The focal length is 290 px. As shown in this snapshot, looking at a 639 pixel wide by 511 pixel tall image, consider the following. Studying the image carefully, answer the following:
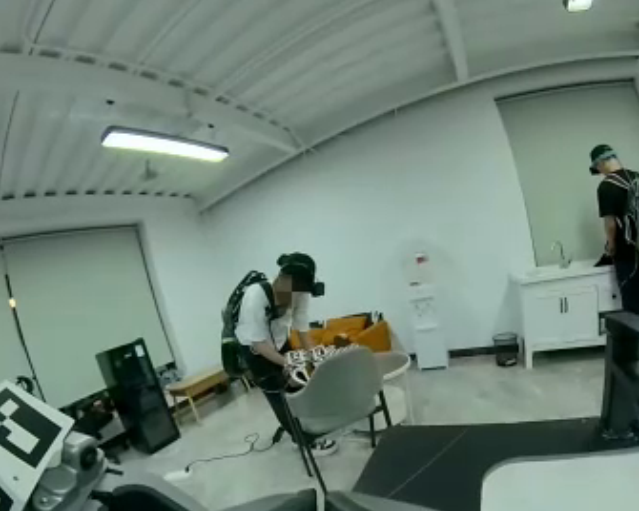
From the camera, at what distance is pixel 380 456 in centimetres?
39.5

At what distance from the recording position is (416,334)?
2761mm

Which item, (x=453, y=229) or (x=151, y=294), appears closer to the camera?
(x=453, y=229)

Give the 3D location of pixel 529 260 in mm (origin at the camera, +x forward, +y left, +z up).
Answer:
(2507, -2015, 68)

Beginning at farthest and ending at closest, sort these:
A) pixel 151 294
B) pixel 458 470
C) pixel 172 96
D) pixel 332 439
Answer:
pixel 151 294, pixel 172 96, pixel 332 439, pixel 458 470

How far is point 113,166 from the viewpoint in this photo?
2.904 metres

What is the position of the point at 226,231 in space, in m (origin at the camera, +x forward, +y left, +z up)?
(4.233, 1.350, 0.383)

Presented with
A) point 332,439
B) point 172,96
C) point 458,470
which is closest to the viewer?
point 458,470

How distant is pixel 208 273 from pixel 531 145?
430.9cm

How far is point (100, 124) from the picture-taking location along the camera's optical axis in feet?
7.376

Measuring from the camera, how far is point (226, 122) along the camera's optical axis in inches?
105.14

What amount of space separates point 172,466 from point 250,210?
10.545ft

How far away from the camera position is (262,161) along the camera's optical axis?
376.8 cm

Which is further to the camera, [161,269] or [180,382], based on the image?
[161,269]

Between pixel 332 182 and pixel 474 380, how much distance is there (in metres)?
2.587

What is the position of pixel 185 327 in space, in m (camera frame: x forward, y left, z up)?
(3.740, 1.878, -0.918)

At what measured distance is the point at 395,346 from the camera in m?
3.120

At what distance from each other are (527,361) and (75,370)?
4.753m

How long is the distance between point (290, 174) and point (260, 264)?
122.8 centimetres

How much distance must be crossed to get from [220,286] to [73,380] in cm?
241.3

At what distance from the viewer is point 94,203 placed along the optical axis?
3163 mm

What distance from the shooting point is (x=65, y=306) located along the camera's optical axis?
272.4cm

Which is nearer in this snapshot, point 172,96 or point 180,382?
point 172,96
